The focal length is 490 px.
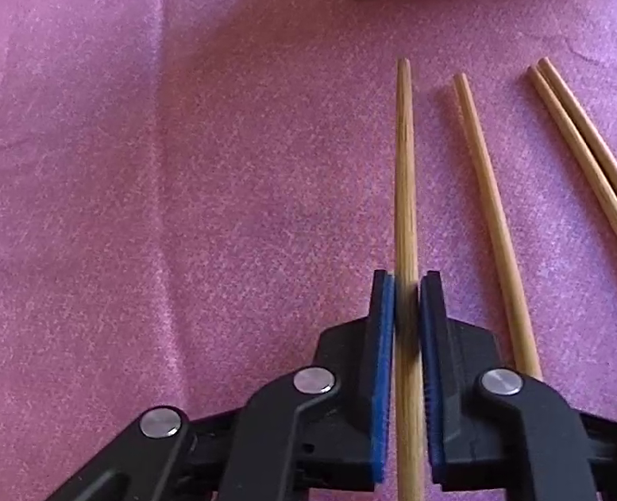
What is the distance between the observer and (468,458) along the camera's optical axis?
6.9 centimetres

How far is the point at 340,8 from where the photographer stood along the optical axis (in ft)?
0.54

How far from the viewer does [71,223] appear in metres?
0.17

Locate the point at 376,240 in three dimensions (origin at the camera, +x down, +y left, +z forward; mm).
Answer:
(-3, -21, 147)

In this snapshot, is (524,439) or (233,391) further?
(233,391)

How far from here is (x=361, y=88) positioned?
0.515ft

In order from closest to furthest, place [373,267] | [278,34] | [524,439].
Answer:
[524,439] → [373,267] → [278,34]

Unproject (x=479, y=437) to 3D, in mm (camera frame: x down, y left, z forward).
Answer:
(31, -26, 72)

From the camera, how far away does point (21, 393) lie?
0.525 ft

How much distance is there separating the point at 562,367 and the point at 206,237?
118 millimetres

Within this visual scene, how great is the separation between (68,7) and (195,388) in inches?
6.95

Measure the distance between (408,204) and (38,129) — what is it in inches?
6.07

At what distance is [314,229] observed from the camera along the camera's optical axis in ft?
0.50

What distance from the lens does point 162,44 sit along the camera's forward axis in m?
0.17

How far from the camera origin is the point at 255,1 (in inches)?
6.75

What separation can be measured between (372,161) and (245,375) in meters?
0.08

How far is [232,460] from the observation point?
0.07m

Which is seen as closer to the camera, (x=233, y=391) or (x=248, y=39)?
(x=233, y=391)

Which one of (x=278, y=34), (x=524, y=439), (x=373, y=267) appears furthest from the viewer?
(x=278, y=34)

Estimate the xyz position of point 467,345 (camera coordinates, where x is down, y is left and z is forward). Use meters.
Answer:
(0.019, -0.030, 0.092)

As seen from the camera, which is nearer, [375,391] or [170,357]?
[375,391]

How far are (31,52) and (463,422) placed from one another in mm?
226

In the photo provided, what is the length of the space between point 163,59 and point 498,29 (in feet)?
0.42
